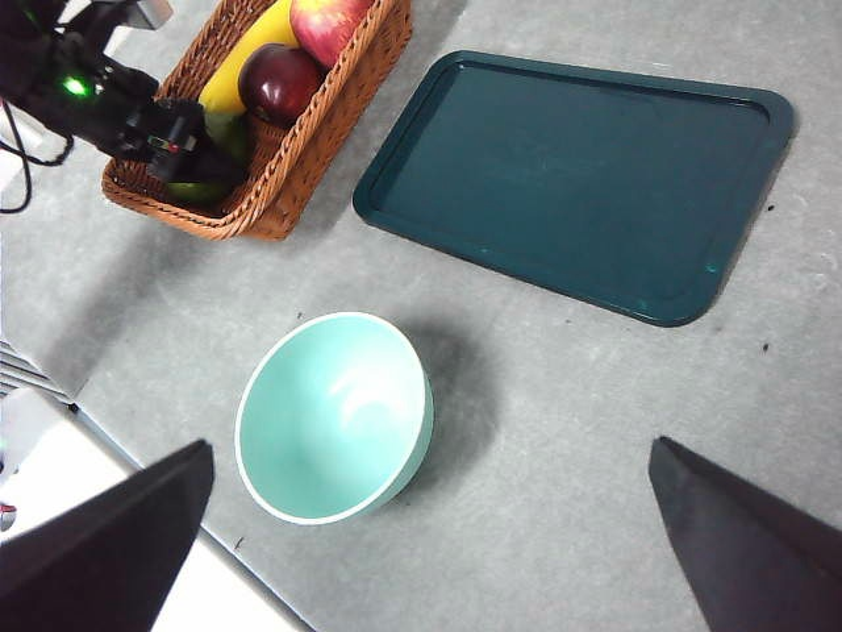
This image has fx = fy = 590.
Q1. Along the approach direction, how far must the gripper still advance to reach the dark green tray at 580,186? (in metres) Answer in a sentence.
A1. The gripper's remaining advance to be level with the dark green tray at 580,186 is 0.287 metres.

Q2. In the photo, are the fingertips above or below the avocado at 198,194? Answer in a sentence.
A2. The fingertips appear below the avocado at 198,194 in the photo.

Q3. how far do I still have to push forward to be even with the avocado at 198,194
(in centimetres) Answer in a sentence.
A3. The fingertips would come level with the avocado at 198,194 after a forward move of 38.5 centimetres.

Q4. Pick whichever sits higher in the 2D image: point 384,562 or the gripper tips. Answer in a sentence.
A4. The gripper tips are higher in the 2D image.

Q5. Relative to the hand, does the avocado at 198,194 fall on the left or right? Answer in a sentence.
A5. The avocado at 198,194 is positioned to the gripper's left.

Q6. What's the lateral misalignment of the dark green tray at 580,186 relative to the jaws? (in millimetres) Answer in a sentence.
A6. Taken left-right from the claw, the dark green tray at 580,186 is located 97 millimetres right.

